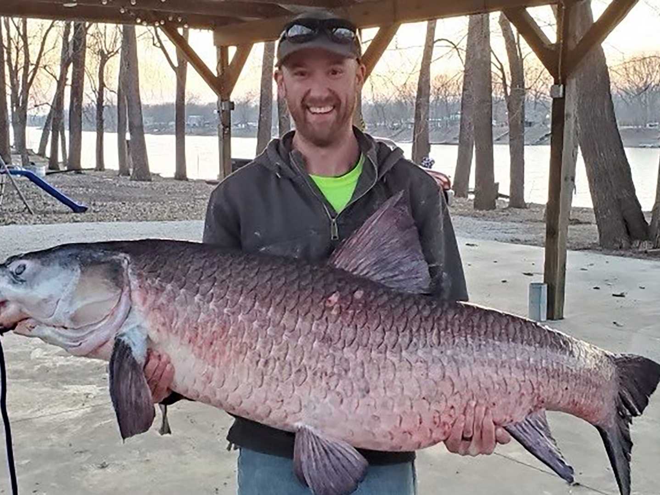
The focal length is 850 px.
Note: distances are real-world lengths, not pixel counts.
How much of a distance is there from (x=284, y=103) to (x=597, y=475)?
248 cm

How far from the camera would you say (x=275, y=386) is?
178 centimetres

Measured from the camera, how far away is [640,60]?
70.6ft

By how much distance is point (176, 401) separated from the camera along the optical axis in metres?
1.98

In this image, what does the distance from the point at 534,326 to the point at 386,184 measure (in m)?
0.50

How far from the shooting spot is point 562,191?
6.64 metres

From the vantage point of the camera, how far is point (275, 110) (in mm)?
36866

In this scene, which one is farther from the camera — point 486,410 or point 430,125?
point 430,125

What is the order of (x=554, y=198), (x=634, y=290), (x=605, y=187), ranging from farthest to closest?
(x=605, y=187) > (x=634, y=290) > (x=554, y=198)

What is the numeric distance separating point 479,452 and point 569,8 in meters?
5.26

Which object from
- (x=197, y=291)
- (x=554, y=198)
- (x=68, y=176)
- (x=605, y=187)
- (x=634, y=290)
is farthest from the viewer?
(x=68, y=176)

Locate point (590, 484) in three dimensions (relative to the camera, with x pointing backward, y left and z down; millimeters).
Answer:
(-3682, -1123, 1021)

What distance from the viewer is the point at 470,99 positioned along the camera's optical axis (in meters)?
25.1

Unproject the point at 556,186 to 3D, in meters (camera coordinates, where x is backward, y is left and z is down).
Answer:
(-6.66, -1.76, -0.48)

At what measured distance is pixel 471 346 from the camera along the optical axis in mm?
1908

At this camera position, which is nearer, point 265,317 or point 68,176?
point 265,317

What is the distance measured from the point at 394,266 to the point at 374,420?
36 cm

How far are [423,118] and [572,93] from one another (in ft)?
67.7

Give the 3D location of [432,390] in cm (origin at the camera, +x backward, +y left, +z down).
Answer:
(-185, -22, 31)

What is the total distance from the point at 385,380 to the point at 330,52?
0.82 metres

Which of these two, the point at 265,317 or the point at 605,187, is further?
the point at 605,187

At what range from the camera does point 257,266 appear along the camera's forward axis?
188 centimetres

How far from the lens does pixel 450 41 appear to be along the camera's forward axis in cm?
2581
